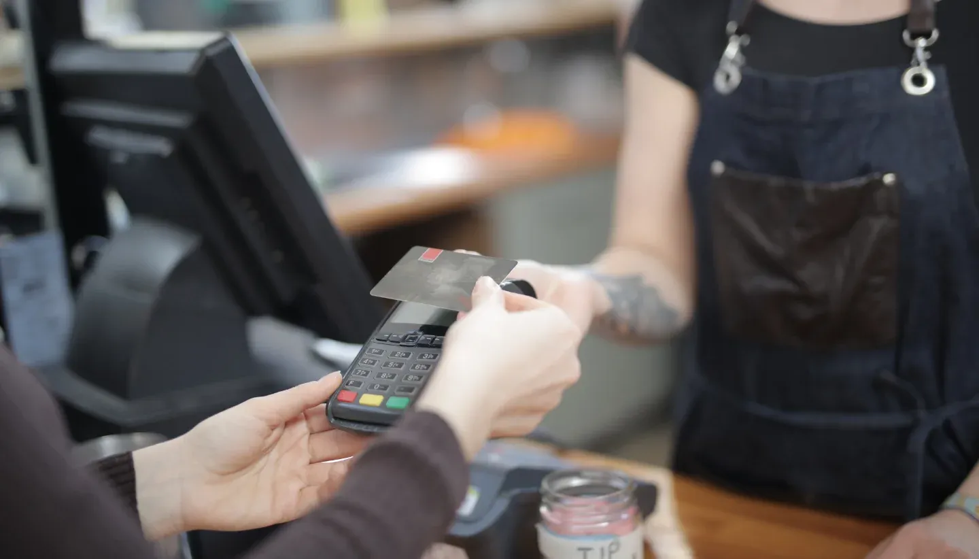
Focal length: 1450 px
Give the true size of the credit card at (438, 278) along its longest axis.
3.8 inches

Give the true size of the card payment terminal at (396, 364) along its longest axis.
6.2 inches

Give the true size of the metal clasp on apron strap at (730, 62) along its longest axis.
2.6 inches

Please work out how wide the metal clasp on apron strap at (730, 62) is.
0.8 inches

Between the credit card at (438, 278) and the metal clasp on apron strap at (730, 62), how far is it?
18.5 inches

how far away is the metal clasp on apron strap at (730, 62) from the camera in this shot
52.4 inches

Say the depth of the card payment terminal at (396, 364).
38.3 inches

